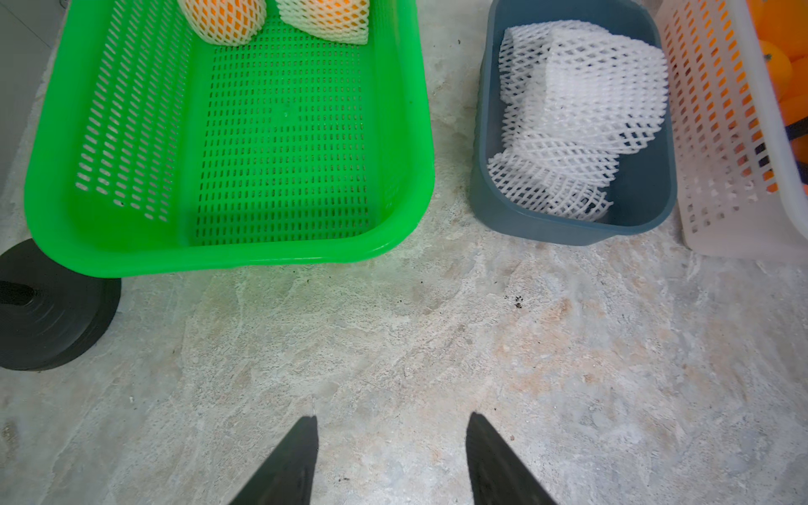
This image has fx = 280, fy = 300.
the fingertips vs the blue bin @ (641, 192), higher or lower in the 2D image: lower
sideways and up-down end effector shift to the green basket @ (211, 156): left by 19 centimeters, then up by 5 centimeters
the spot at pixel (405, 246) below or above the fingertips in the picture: above
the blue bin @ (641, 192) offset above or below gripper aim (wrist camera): up by 3 centimeters
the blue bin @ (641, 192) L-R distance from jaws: right by 22 centimeters
